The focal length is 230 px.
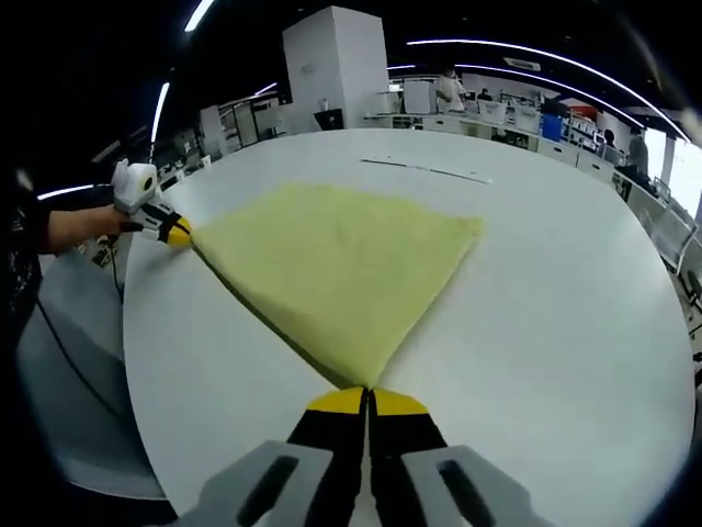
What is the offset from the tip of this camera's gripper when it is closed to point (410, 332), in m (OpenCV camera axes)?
(0.020, -0.021, 0.020)

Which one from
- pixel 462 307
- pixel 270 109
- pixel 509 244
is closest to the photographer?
pixel 462 307

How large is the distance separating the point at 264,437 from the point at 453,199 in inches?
13.34

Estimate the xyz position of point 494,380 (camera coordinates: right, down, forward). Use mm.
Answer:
(80, 62, 117)

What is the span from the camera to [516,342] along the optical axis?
0.435ft

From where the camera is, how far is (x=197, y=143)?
3.87 metres

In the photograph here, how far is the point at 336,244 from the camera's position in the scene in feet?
0.71

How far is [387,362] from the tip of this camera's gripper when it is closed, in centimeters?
0.9

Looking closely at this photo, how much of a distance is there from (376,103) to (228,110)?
4.53m

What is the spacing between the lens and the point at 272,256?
0.722 ft

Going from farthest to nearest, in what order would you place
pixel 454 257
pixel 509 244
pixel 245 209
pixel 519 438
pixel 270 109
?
pixel 270 109, pixel 245 209, pixel 509 244, pixel 454 257, pixel 519 438

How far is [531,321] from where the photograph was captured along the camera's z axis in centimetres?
14.2

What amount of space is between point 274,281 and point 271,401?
0.10 metres

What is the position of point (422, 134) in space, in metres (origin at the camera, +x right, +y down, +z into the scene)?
(0.240, -0.587, 0.779)

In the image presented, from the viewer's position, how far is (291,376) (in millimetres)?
135

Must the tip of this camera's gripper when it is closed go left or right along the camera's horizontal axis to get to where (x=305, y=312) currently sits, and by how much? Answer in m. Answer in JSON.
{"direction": "left", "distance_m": 0.053}

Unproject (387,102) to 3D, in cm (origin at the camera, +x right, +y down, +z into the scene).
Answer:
(26.3, -191.3, 195.1)

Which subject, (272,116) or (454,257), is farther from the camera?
(272,116)

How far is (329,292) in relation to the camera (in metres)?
0.17

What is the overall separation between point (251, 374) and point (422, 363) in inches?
4.50

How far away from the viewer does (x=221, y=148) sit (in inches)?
167.46

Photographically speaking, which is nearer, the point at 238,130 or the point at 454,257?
the point at 454,257

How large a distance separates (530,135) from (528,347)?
2243 millimetres

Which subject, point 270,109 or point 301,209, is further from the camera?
point 270,109

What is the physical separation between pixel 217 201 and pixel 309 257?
398 millimetres

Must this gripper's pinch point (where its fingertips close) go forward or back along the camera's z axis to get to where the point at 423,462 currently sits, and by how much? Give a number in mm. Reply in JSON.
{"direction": "back", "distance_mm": 77}

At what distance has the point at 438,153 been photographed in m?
0.51
